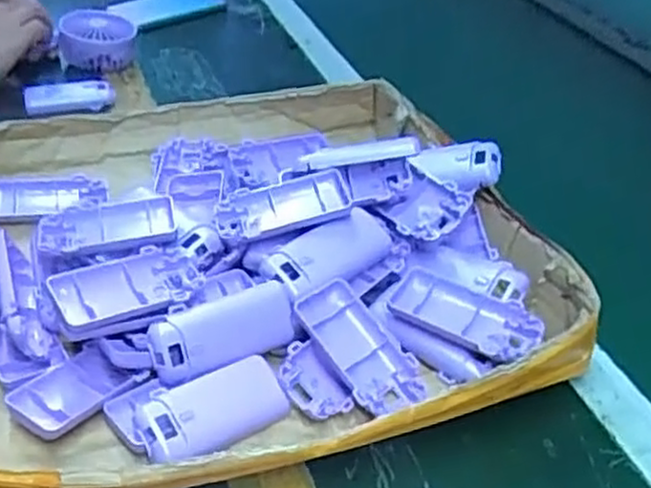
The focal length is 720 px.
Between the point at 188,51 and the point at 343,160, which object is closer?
the point at 343,160

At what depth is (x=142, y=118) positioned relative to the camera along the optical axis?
25.94 inches

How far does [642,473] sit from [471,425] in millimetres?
101

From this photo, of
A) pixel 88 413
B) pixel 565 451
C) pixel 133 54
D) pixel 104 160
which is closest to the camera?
pixel 88 413

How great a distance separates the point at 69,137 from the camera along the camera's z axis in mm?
637

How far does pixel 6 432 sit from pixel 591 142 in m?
1.741

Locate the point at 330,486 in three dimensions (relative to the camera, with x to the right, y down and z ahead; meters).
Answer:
(0.002, 0.142, 0.415)

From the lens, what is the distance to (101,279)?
443 millimetres

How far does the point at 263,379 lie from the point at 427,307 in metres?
0.130

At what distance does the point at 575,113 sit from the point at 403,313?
149.4 cm

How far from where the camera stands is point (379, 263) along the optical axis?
0.521 m

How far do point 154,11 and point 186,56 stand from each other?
168mm

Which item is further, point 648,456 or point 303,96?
point 303,96

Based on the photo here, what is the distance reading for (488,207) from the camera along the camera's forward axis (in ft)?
1.952

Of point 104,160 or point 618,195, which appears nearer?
point 104,160

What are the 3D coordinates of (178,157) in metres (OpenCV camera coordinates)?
(-0.135, -0.079, 0.645)

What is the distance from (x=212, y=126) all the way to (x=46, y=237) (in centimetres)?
24.7

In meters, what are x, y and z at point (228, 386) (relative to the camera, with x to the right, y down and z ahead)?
(-0.059, 0.086, 0.426)

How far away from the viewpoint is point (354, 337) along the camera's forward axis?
47.2 cm

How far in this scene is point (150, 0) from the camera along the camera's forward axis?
1.067m

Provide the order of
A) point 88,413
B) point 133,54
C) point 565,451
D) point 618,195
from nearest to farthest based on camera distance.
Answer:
point 88,413 → point 565,451 → point 133,54 → point 618,195

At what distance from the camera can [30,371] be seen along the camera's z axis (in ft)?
1.438

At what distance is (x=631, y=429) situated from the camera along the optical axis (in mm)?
480
